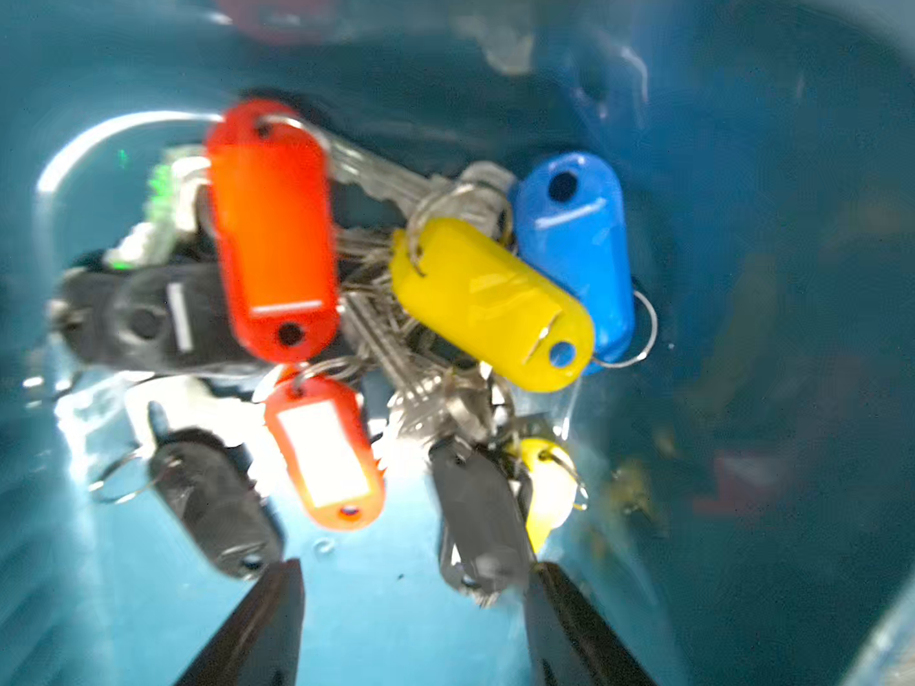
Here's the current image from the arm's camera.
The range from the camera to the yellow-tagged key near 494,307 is 9.1 centimetres.
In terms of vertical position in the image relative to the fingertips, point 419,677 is further down.
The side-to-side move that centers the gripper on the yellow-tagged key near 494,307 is 1.3 centimetres right.
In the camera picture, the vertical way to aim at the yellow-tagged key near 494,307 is up.
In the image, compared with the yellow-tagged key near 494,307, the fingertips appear lower.
